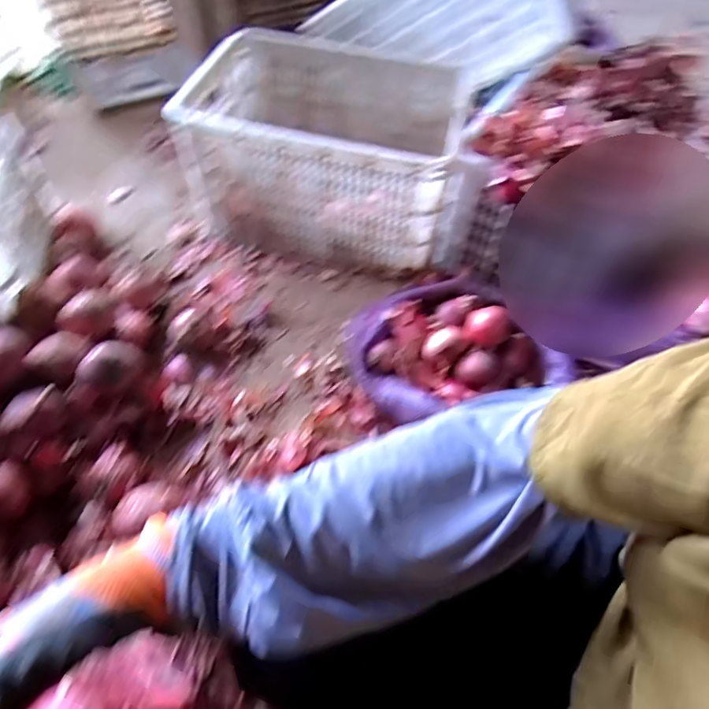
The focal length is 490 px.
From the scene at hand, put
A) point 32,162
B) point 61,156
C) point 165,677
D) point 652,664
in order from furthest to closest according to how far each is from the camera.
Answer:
1. point 61,156
2. point 32,162
3. point 652,664
4. point 165,677

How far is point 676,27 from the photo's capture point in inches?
82.31

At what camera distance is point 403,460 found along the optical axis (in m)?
0.29

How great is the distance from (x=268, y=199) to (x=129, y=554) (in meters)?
0.86

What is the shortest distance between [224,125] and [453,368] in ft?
1.97

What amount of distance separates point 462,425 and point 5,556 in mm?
653

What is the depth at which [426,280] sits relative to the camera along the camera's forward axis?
1022mm

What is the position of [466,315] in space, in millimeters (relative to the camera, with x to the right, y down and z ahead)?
(194, -67, 839)

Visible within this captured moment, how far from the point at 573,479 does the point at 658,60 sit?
42.18 inches

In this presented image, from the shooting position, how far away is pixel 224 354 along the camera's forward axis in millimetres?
932

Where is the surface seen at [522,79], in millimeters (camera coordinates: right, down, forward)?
(371, -607, 1073)

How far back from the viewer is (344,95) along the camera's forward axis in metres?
1.16

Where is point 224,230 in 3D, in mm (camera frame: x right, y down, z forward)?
(-296, -281, 1103)

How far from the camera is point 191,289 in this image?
1.04 metres

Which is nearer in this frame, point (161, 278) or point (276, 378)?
point (276, 378)

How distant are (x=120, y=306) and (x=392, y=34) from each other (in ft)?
3.10

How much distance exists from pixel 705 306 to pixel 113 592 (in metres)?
0.85

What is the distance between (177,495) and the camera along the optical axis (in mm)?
714

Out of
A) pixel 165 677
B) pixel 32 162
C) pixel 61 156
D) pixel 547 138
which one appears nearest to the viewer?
pixel 165 677

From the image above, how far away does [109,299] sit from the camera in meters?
0.90

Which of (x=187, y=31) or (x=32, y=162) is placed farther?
(x=187, y=31)

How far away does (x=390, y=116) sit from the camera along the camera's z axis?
3.843 ft
